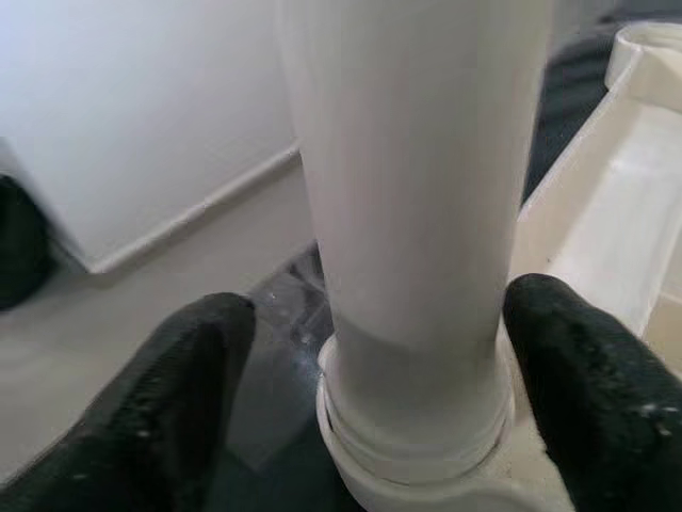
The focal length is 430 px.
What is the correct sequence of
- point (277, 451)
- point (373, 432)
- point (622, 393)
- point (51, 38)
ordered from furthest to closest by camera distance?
point (51, 38)
point (277, 451)
point (373, 432)
point (622, 393)

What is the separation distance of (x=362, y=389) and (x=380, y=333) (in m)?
0.02

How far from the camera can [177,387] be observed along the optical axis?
6.9 centimetres

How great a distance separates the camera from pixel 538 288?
0.329 ft

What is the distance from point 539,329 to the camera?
0.08 m

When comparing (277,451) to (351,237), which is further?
(277,451)

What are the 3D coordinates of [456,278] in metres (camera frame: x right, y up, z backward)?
(0.018, -0.004, -0.067)

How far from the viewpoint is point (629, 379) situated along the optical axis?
6.2cm

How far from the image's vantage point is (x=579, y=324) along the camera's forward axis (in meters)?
0.07

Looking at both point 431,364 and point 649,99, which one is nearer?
point 431,364

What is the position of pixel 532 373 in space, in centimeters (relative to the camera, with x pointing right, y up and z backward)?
(3.7, -2.3, -8.2)

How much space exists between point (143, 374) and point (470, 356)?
0.06m

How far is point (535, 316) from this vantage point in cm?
8.5

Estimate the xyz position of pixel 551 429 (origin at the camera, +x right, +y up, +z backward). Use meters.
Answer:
(0.037, -0.031, -0.076)

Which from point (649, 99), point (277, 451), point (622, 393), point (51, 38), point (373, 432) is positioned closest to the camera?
point (622, 393)

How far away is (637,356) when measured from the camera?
6.5 cm

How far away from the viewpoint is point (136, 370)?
70 millimetres

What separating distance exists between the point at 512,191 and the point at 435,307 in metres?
0.02

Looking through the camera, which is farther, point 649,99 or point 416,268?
point 649,99

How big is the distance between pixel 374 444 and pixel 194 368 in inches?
1.82

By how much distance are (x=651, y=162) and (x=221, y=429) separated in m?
0.30

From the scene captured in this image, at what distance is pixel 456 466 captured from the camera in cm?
9.4
